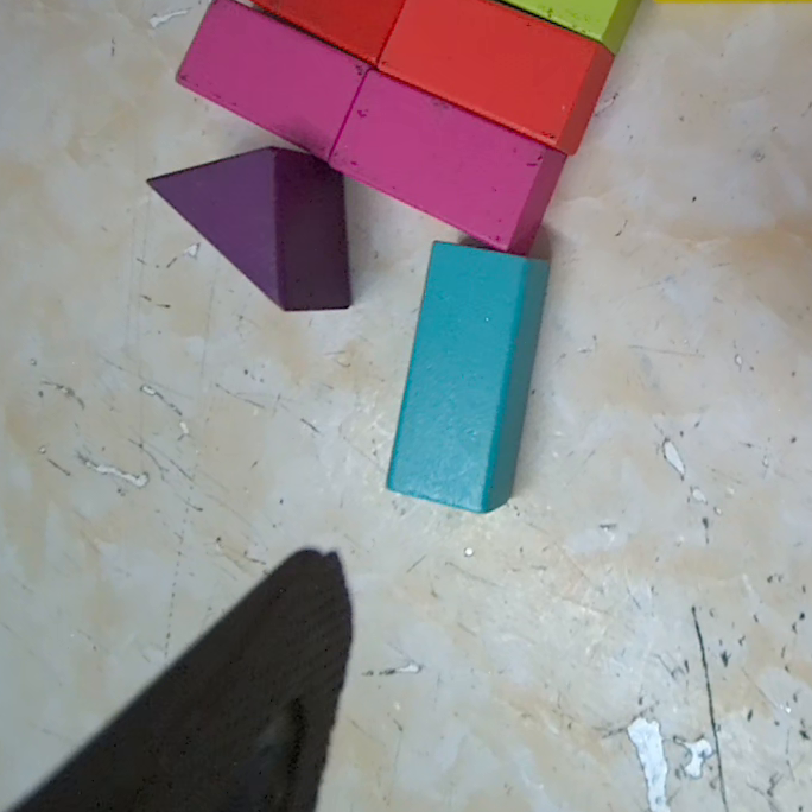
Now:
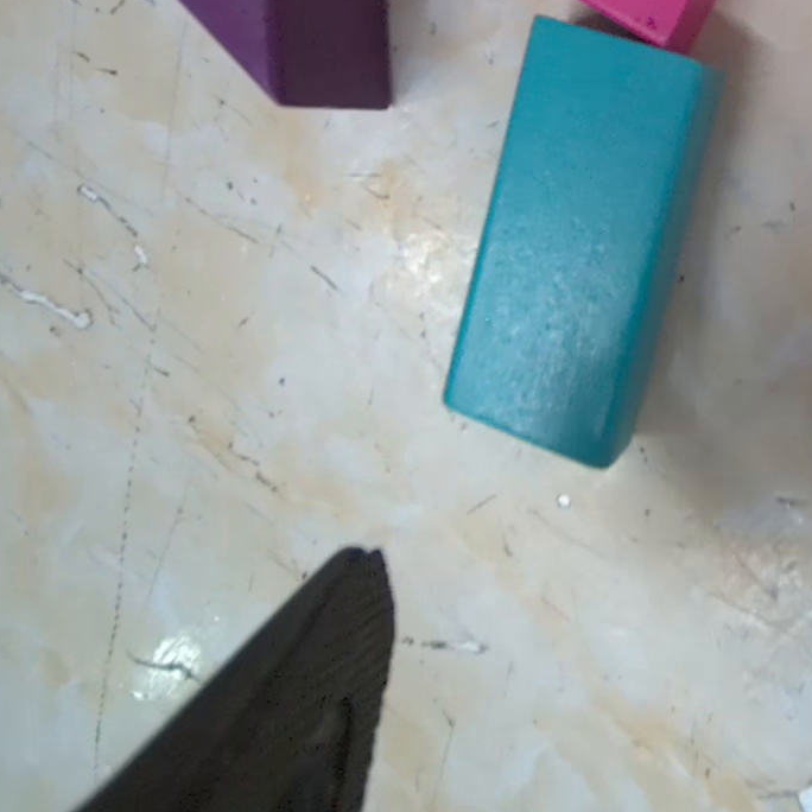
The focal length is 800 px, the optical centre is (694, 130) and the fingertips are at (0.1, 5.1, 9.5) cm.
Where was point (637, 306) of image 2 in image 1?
[501, 406]
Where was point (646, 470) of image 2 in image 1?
[518, 521]
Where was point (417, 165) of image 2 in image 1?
[368, 342]
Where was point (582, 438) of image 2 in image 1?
[473, 495]
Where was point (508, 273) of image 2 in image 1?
[423, 398]
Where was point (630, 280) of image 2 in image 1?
[495, 391]
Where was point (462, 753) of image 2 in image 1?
[409, 749]
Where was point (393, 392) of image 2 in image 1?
[356, 495]
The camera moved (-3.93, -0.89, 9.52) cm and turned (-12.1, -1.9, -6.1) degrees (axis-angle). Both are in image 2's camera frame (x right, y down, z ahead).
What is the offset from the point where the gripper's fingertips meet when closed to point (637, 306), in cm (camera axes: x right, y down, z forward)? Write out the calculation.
In image 1: (501, 406)
Lens distortion: small
With the camera's turn undone = (501, 406) rotated by (12.1, 1.9, 6.1) degrees = (519, 207)
Parallax in x = 519 - 637 = -118 px
Pixels from centre = 519 - 694 = -175 px
Depth = (focal length * move right - pixels from centre * move ahead) / parallax = (800 * (-3.93) - (-175) * 9.52) / (-118) = (-3144 - (-1666)) / (-118) = -1478 / (-118) = 12.5 cm
Right of the camera ~ -0.9 cm
Down from the camera ~ 2.6 cm
Offset = (right, down, depth) - fingertips = (-0.9, 2.6, 12.5) - (0.1, 5.1, 9.5) = (-1.0, -2.5, 3.0) cm
Would closing now pinch that exact spot? no
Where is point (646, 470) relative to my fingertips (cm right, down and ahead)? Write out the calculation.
In image 1: (518, 521)
Lens distortion: small, but non-square pixels can throw off triangulation
Depth by eye ~ 13.7 cm
Right of the camera ~ -0.8 cm
Down from the camera ~ 5.4 cm
Offset = (right, down, depth) - fingertips = (-0.8, 5.4, 13.7) - (0.1, 5.1, 9.5) = (-0.9, 0.3, 4.2) cm
Would closing now pinch that exact spot? no
